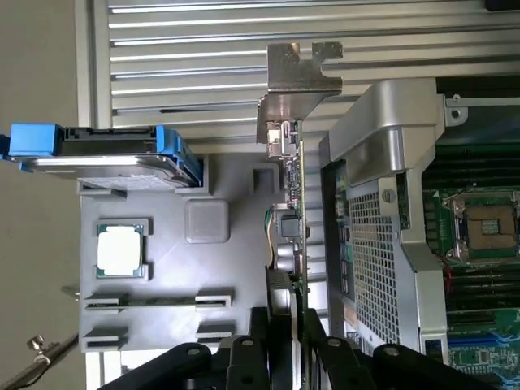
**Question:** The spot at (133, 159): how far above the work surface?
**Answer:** 14.7 cm

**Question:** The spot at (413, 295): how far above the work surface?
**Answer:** 16.0 cm

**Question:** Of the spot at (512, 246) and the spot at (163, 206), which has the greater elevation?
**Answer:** The spot at (512, 246)

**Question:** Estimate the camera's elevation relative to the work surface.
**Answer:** 34.9 cm

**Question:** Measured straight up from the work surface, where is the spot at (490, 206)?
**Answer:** 2.0 cm

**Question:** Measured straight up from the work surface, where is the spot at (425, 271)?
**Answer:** 16.5 cm

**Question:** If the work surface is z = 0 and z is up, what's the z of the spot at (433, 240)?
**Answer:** 2.2 cm

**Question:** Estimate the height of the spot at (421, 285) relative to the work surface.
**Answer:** 16.5 cm

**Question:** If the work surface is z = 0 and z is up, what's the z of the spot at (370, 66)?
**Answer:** 0.0 cm

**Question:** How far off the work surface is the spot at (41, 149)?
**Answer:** 15.6 cm

